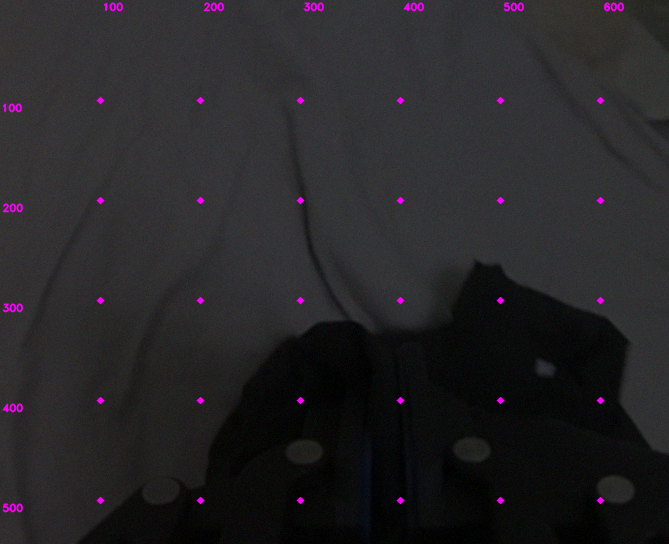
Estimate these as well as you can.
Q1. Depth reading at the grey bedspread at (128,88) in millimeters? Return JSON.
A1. {"estimate_mm": 342}

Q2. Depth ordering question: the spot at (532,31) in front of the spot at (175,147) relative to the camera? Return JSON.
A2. {"estimate": false}

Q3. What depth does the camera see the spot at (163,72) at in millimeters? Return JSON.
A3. {"estimate_mm": 357}

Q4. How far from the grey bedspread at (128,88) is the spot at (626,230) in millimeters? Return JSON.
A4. {"estimate_mm": 660}

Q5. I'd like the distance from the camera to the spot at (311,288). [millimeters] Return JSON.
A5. {"estimate_mm": 372}

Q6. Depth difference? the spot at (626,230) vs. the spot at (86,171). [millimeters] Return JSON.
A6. {"estimate_mm": 272}

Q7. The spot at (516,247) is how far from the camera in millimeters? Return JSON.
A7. {"estimate_mm": 486}

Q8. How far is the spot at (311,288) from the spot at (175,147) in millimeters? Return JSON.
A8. {"estimate_mm": 158}

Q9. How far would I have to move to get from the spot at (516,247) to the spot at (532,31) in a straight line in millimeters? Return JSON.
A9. {"estimate_mm": 373}

